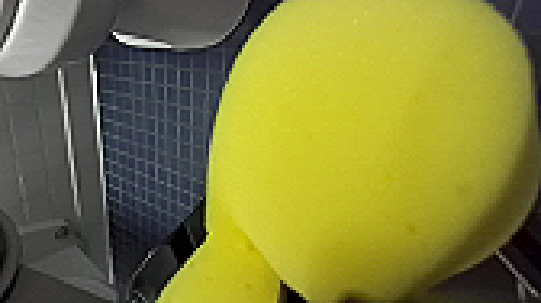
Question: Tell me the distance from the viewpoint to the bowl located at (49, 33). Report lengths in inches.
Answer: 13.8 in.

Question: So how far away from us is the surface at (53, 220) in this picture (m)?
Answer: 0.997 m.

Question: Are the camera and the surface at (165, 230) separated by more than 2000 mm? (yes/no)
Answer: No.

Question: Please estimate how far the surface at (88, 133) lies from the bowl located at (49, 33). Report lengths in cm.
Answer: 77.8 cm.

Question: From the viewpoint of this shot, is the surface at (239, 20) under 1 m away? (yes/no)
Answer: Yes.

